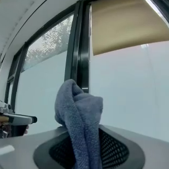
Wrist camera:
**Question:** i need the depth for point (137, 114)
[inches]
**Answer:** Around 15.2 inches.

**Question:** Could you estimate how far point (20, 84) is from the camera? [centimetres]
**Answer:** It's roughly 137.5 centimetres from the lens.

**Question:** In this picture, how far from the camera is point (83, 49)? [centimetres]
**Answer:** Its depth is about 65.6 centimetres.

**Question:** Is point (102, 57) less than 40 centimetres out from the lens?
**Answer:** No

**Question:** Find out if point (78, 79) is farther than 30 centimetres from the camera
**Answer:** Yes

